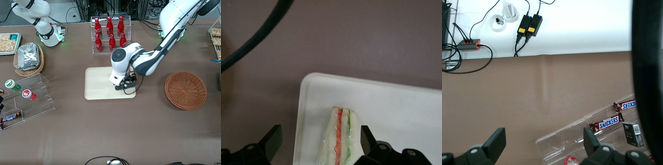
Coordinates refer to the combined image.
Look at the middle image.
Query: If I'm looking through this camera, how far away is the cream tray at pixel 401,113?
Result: 27.1 cm
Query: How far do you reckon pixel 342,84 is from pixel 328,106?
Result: 5.6 cm
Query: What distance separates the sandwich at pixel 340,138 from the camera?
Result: 24.4 cm
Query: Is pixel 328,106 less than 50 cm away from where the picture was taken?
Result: yes
